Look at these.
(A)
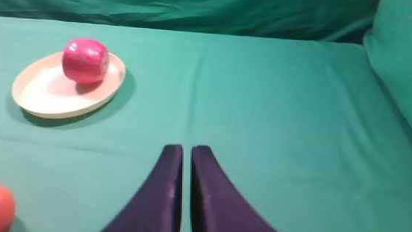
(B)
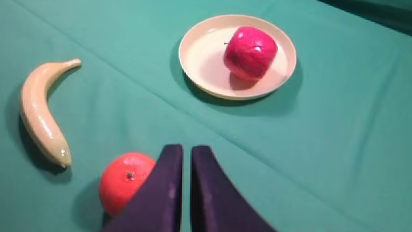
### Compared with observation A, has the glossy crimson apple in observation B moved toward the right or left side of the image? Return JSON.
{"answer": "right"}

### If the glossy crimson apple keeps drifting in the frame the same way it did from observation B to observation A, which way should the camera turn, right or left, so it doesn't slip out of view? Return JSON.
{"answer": "left"}

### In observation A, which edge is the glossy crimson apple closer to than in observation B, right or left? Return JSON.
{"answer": "left"}

